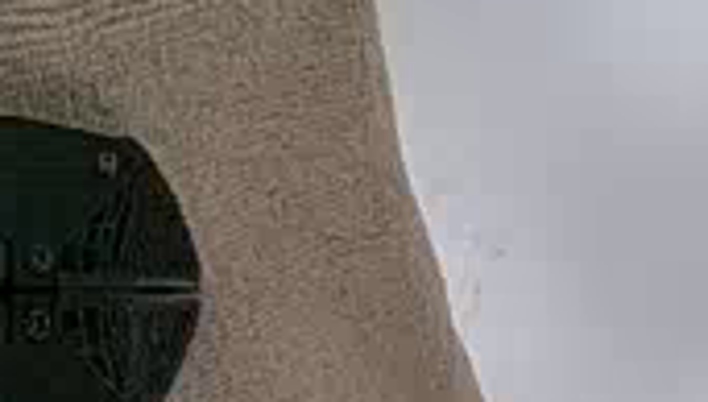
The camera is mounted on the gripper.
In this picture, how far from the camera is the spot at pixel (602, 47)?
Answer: That's 36.7 cm.
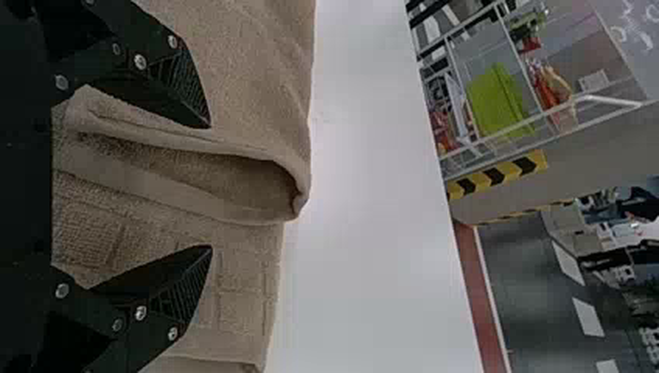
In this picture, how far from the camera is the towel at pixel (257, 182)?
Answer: That's 24.9 cm.
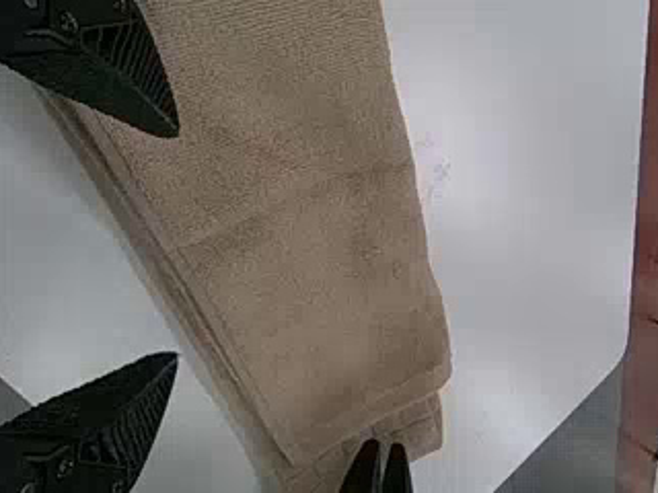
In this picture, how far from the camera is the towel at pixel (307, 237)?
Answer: That's 28.6 cm.
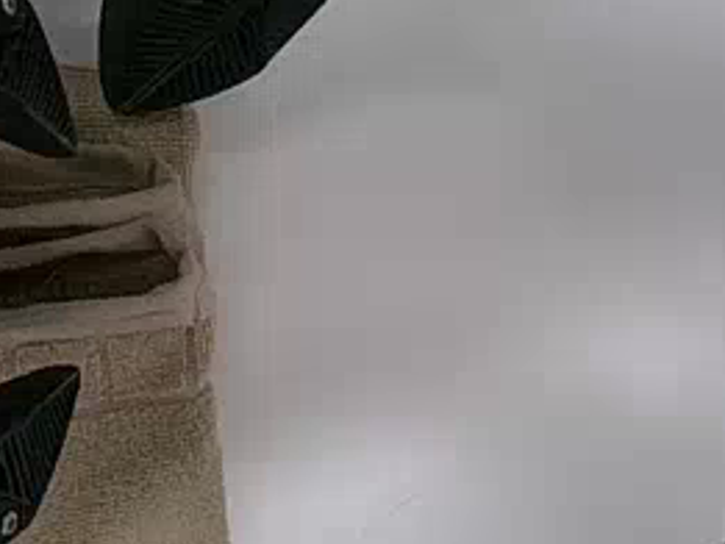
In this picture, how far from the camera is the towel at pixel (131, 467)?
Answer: That's 21.7 cm.
